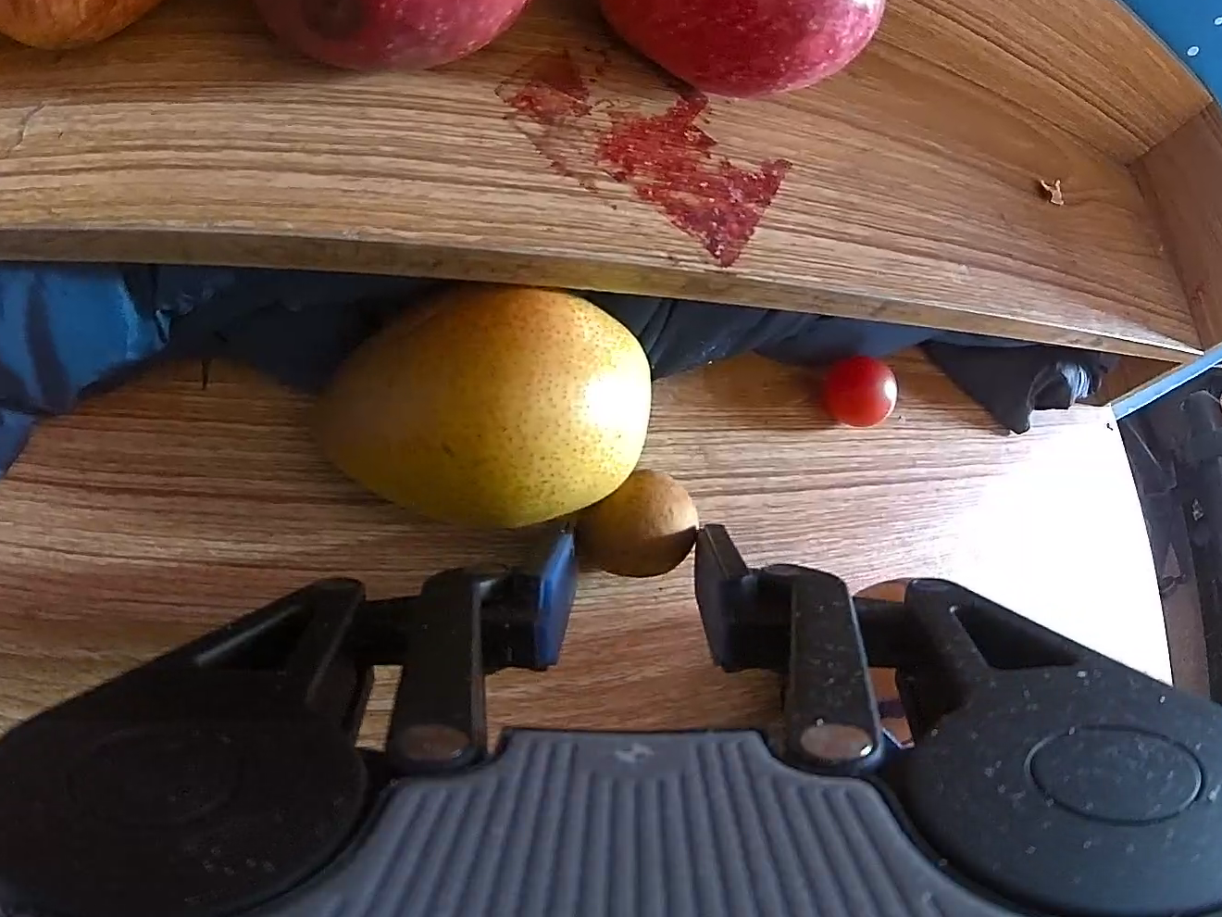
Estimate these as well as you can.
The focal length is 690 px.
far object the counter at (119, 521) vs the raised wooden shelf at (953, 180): raised wooden shelf
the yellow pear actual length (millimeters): 71
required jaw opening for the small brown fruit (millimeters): 26
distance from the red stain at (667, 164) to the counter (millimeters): 153
